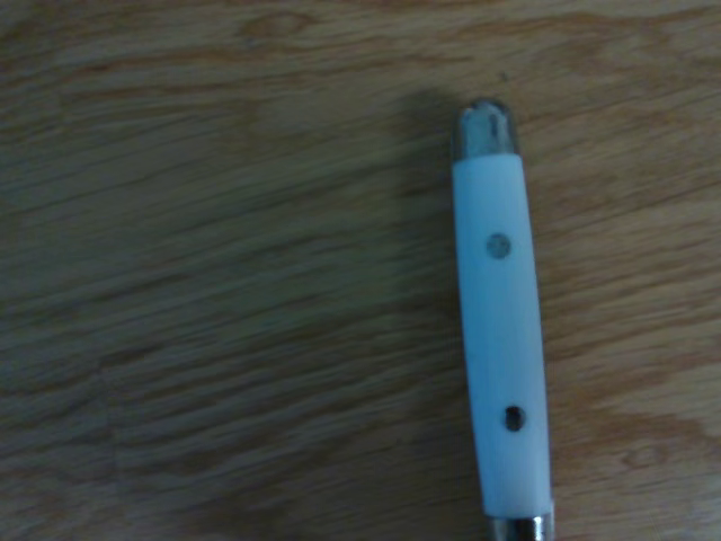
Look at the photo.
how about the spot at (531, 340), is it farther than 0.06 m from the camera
yes
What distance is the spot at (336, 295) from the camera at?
about 0.152 m
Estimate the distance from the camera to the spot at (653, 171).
about 0.154 m
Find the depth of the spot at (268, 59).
about 0.158 m
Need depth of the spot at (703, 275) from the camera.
about 0.151 m
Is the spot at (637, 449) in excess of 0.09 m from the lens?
yes
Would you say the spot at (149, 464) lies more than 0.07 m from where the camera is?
yes
